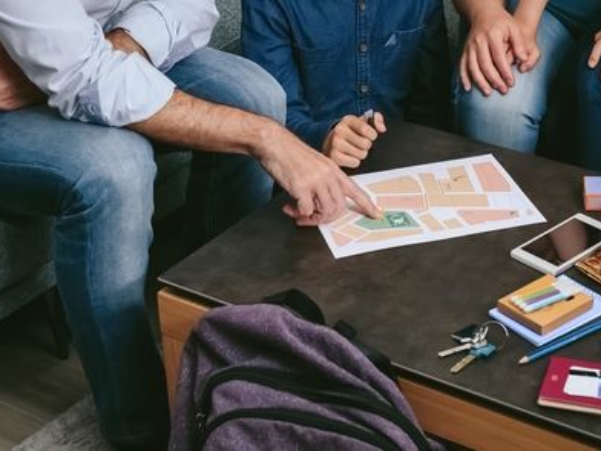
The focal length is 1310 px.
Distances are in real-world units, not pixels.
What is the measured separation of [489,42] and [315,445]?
0.94 m

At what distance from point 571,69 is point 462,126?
21cm

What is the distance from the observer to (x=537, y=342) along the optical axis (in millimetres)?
1335

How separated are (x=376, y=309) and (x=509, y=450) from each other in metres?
0.23

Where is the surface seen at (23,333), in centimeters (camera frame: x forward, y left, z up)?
(217, 45, -18)

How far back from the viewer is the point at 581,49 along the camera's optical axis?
2086 millimetres

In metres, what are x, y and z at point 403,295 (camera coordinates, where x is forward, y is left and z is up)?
(1.45, -0.11, -0.08)

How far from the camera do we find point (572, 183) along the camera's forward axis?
5.53 ft

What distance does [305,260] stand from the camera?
5.05 feet

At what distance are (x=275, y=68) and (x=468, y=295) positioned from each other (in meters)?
0.73

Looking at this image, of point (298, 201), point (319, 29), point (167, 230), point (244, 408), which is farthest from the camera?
point (167, 230)

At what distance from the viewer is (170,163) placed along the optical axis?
216 cm

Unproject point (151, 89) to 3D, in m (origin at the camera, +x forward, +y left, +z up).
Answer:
(1.72, 0.19, 0.18)

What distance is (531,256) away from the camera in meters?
1.50

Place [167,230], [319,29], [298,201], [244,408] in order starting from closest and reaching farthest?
[244,408], [298,201], [319,29], [167,230]

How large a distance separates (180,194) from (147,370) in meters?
0.55

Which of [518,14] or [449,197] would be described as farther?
[518,14]

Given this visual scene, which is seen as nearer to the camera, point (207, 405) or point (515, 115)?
point (207, 405)

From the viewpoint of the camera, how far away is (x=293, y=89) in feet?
6.81

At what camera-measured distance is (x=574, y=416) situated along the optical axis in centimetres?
123

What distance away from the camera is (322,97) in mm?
2120

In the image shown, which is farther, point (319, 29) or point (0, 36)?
point (319, 29)

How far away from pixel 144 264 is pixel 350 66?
55 centimetres
